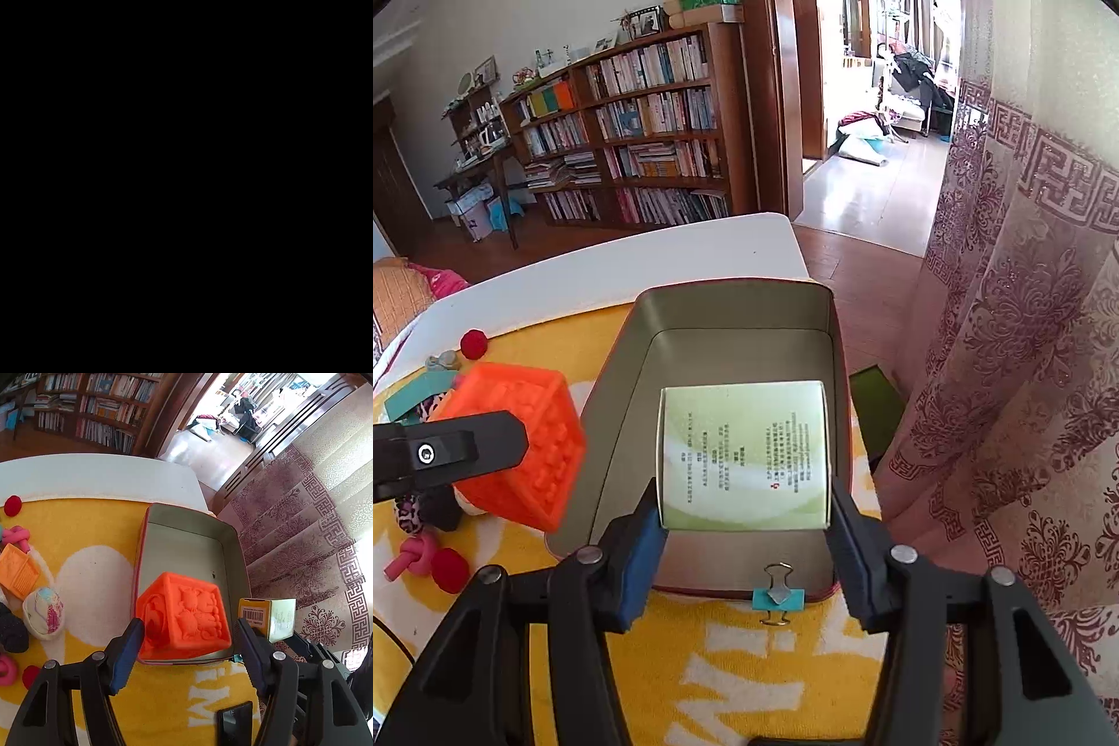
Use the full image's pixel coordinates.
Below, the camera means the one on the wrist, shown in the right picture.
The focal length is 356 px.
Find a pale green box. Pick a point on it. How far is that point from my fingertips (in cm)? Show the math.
Where the fingertips would meet: at (748, 492), depth ≈ 12.9 cm
Pale green box: at (745, 451), depth ≈ 10.2 cm
Ahead = object depth − fingertip depth = 10.2 − 12.9 = -2.7 cm
Right of the fingertips ≈ -0.1 cm
Down from the fingertips ≈ -2.0 cm
Straight-line distance = √(ahead² + right² + down²) = √((-2.7)² + (-0.1)² + (-2.0)²) = 3.4 cm
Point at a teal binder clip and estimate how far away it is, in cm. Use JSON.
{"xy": [778, 596], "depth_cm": 15.0}
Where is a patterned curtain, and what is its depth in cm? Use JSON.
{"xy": [1042, 405], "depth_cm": 21.4}
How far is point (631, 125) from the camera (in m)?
1.314
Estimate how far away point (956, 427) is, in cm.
32.5
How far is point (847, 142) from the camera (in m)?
2.360
